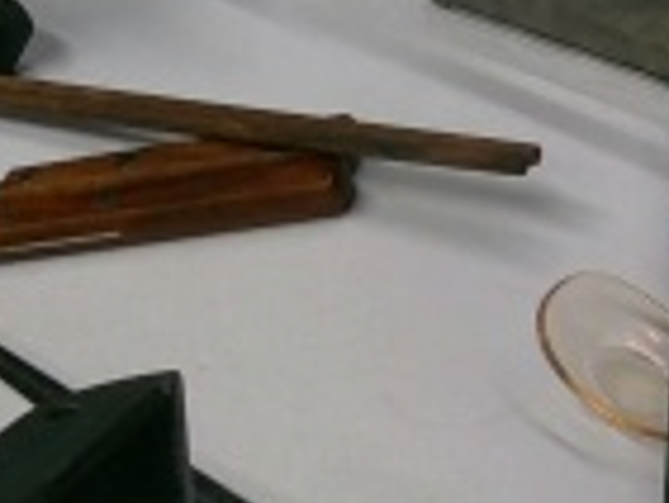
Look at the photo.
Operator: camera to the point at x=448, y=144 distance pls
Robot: 240 millimeters.
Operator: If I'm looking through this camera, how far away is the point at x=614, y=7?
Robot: 259 millimeters.
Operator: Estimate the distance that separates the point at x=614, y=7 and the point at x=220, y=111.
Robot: 106 millimeters.
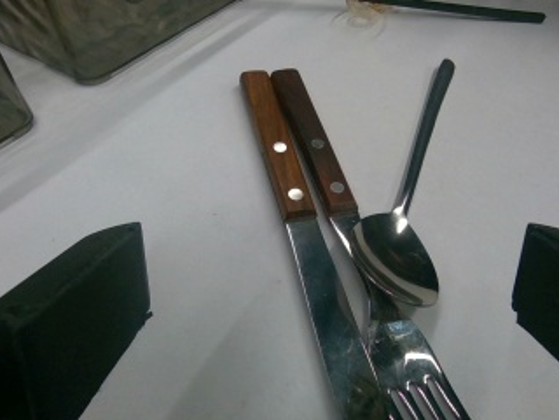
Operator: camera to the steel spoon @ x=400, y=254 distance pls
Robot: 133 millimeters.
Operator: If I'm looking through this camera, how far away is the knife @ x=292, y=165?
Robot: 162 millimeters.
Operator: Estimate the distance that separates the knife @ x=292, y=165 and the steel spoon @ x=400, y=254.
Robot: 59 millimeters.
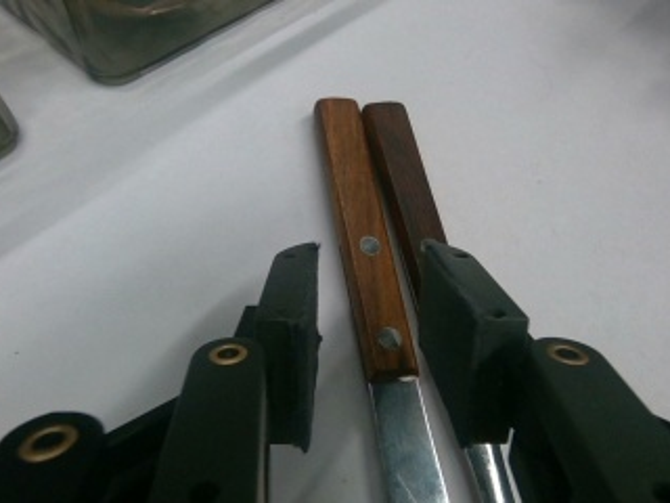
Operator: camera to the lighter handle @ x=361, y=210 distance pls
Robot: 136 millimeters.
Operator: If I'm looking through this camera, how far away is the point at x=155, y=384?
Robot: 113 millimeters.
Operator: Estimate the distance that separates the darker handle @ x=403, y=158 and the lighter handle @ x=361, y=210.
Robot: 26 millimeters.
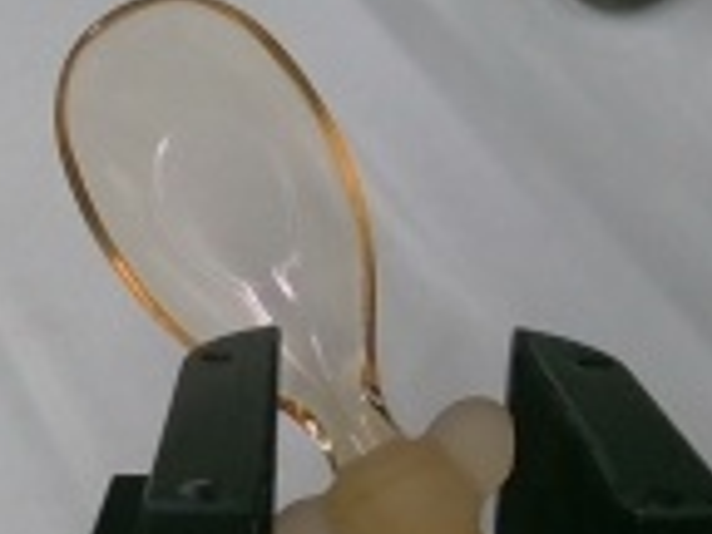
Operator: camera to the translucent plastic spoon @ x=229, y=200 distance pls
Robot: 101 millimeters.
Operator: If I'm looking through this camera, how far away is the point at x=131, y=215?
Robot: 100 millimeters.
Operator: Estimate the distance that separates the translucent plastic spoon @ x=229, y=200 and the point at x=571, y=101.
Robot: 86 millimeters.
